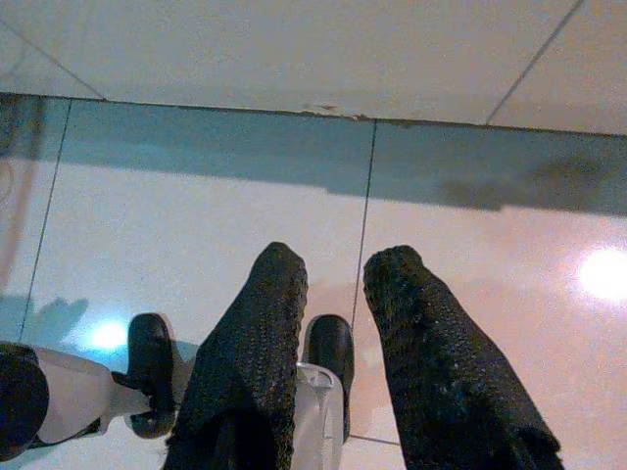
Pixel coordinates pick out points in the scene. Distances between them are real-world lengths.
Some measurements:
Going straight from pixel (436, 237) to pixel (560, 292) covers 20.1 centimeters.
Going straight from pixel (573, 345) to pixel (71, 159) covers 90.3 centimeters.
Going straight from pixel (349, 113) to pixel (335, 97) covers 3.9 centimeters.
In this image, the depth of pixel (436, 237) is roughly 62.0 centimeters.
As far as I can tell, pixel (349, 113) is 55.5 centimeters from the camera.
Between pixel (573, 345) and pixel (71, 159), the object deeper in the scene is pixel (71, 159).
